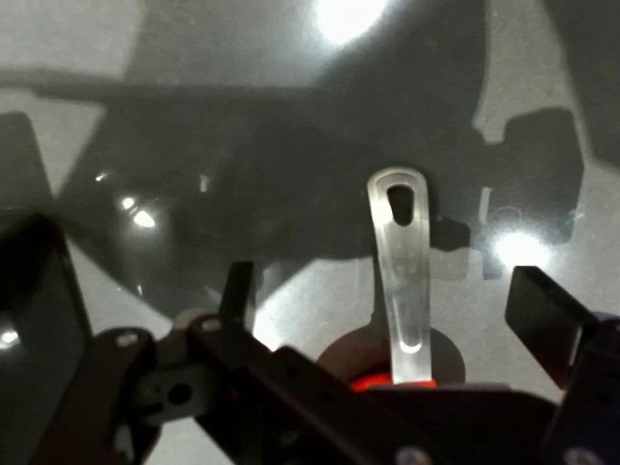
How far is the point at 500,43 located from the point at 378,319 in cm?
10.3

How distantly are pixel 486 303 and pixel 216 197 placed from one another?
109 millimetres

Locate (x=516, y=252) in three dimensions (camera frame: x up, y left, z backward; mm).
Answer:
(-7, -77, -178)

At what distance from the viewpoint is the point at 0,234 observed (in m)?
0.123

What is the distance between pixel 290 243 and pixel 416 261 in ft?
0.142

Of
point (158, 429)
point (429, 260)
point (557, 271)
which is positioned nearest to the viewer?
point (158, 429)

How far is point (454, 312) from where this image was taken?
18.2cm

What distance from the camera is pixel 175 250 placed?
0.530 feet

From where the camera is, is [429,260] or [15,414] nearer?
[15,414]

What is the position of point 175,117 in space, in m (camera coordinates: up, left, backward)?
(0.036, 0.043, -0.150)

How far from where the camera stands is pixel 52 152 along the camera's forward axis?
14.8cm

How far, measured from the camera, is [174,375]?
0.110m

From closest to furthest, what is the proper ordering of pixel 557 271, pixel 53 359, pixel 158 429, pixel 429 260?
pixel 158 429, pixel 53 359, pixel 429 260, pixel 557 271

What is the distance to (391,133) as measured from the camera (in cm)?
16.0

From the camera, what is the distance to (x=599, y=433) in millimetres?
75

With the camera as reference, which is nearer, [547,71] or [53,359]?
[53,359]

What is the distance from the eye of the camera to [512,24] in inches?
6.08

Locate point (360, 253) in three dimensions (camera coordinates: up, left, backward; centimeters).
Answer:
(-0.8, -1.8, -17.0)

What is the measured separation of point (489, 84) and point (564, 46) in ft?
0.089

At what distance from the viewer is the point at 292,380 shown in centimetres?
8.8

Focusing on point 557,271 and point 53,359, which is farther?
point 557,271

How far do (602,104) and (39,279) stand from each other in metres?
0.191

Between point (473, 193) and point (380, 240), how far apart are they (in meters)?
0.040
